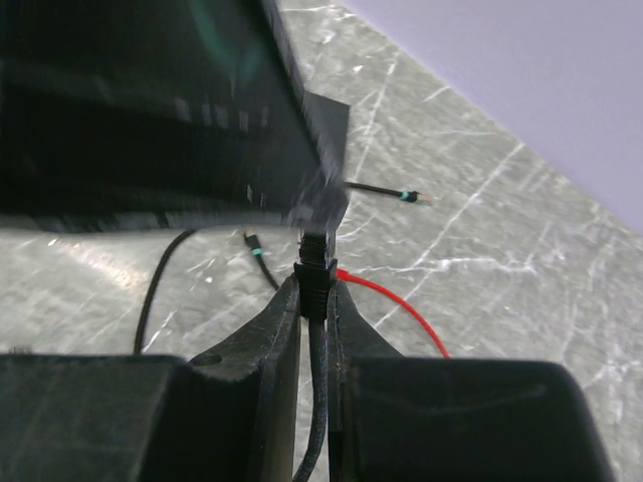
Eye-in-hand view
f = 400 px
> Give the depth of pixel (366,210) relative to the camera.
48.1cm
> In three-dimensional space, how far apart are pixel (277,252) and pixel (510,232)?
33.5cm
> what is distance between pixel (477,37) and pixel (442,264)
31.7cm
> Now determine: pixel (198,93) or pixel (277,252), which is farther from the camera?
pixel (277,252)
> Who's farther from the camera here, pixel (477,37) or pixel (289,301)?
pixel (477,37)
